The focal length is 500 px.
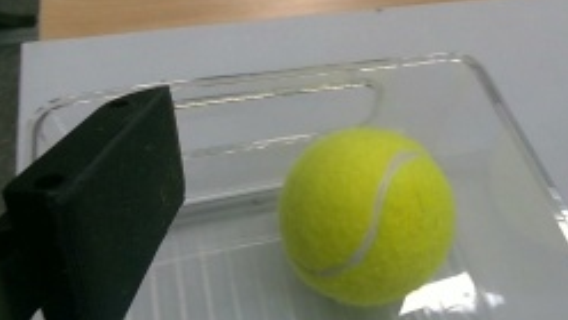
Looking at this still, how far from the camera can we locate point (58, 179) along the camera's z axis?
73 mm

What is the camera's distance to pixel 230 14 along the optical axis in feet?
1.10

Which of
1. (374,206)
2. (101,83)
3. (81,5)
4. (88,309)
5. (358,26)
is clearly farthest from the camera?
(81,5)

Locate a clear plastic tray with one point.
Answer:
(415, 65)

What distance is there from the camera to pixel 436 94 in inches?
8.00

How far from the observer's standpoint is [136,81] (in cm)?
27.3

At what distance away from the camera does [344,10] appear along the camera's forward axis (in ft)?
1.12

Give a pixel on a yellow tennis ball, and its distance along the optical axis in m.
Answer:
(365, 216), 0.165 m

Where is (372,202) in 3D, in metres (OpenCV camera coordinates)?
(0.030, 0.014, 0.165)

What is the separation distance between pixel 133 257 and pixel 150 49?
0.722 ft

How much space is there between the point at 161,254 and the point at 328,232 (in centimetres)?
7.9

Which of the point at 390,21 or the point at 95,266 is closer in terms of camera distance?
the point at 95,266

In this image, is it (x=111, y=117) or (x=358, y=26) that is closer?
(x=111, y=117)

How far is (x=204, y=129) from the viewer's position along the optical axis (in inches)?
9.31

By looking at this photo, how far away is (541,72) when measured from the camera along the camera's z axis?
0.936 feet

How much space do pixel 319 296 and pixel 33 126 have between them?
12.0cm

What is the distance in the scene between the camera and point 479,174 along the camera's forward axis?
0.24 metres

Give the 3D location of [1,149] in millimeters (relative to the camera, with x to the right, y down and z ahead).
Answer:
(-547, -20, 1050)

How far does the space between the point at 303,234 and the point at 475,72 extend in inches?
3.46
